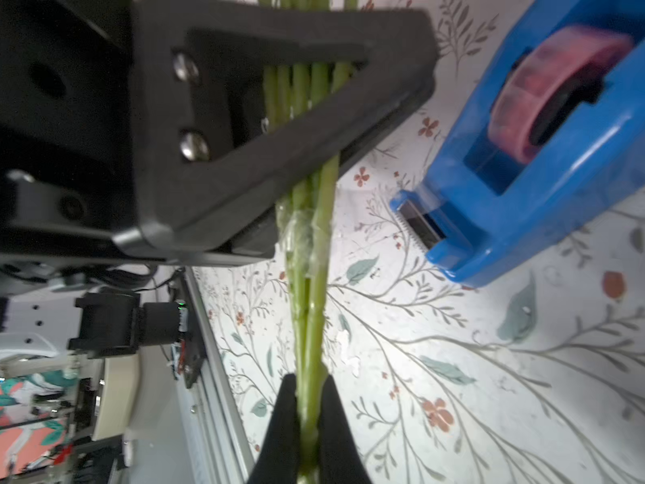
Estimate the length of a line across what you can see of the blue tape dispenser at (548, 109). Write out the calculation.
True span ≈ 7.0 cm
Edge pixels: (504, 40), (610, 206)
Span in pixels = √((610 − 504)² + (206 − 40)²) = 197 px
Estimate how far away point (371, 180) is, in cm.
20.0
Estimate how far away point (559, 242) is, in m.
0.116
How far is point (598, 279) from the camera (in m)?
0.106
